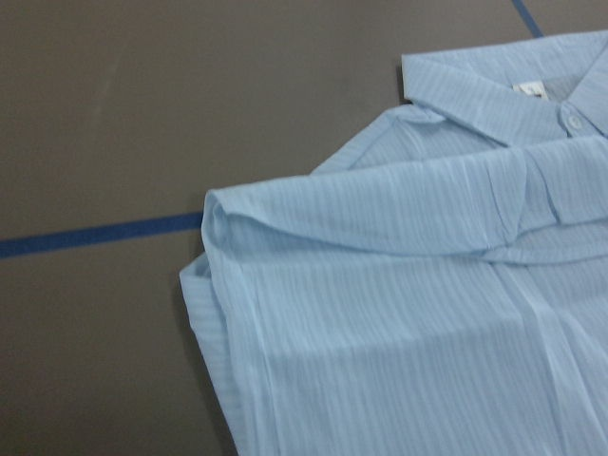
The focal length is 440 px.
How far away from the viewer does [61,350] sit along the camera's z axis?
0.663 feet

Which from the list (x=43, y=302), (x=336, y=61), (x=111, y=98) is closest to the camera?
(x=43, y=302)

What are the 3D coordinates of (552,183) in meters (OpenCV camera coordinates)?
(0.154, -0.029, 0.275)

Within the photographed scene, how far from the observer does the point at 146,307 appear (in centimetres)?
21.6

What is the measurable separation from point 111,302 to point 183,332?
3.8 centimetres

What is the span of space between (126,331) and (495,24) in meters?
0.34

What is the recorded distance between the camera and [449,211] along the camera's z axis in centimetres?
25.3

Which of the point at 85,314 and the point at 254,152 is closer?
the point at 85,314

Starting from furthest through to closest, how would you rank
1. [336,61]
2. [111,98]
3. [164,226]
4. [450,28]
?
1. [450,28]
2. [336,61]
3. [111,98]
4. [164,226]

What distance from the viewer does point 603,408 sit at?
230 millimetres

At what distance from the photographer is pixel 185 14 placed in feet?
0.98

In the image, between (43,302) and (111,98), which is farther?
(111,98)

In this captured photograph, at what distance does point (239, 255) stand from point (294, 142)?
0.273ft

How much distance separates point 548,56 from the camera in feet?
1.11

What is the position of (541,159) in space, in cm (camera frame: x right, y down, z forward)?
(14.9, -4.5, 27.9)

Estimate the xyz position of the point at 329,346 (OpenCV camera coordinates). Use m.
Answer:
(0.012, 0.056, 0.215)

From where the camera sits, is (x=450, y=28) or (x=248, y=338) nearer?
(x=248, y=338)

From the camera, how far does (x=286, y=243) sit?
9.20 inches

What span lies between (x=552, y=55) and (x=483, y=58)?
62 mm

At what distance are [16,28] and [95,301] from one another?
0.19m

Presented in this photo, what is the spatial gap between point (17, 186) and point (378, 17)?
26.6 cm

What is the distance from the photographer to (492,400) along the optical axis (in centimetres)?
22.0

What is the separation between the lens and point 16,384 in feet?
0.64
